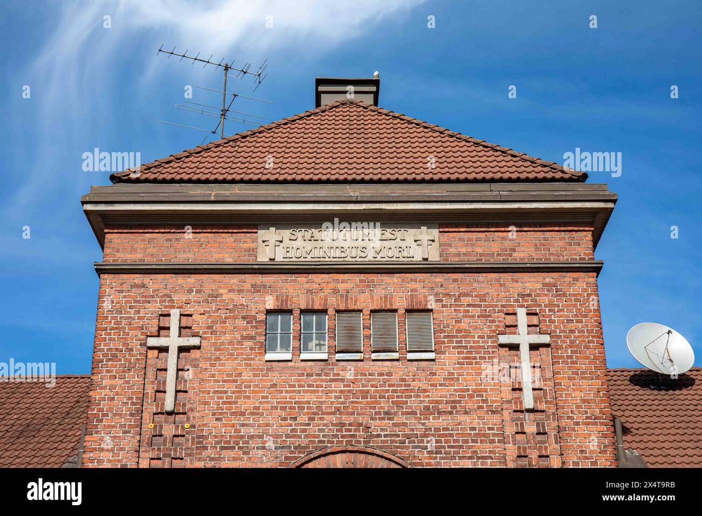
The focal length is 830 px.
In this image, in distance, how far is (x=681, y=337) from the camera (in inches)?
714

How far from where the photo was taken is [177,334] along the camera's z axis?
565 inches

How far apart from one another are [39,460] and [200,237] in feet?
16.4

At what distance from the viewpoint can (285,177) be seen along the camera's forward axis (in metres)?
15.7

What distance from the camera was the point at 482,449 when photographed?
13.7 metres

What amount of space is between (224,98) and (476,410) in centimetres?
1147

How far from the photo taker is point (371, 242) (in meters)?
15.1

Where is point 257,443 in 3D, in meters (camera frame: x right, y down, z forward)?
(-1.54, 3.08, 13.68)

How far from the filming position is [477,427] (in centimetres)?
1380

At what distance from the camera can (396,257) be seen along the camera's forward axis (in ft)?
49.1

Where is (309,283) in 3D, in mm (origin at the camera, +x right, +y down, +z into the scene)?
(-748, 459, 14766)

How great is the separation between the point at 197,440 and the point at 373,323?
11.8 ft

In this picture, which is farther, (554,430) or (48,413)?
(48,413)

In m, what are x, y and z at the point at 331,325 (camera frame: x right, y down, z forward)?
(-0.34, 1.19, 14.49)

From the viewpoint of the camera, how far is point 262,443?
539 inches

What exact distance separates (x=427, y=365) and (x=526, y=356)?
1.72 metres

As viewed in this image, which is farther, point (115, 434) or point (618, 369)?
point (618, 369)

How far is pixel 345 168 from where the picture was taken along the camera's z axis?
16.0m

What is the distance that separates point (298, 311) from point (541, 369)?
4.33m

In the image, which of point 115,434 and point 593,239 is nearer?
point 115,434
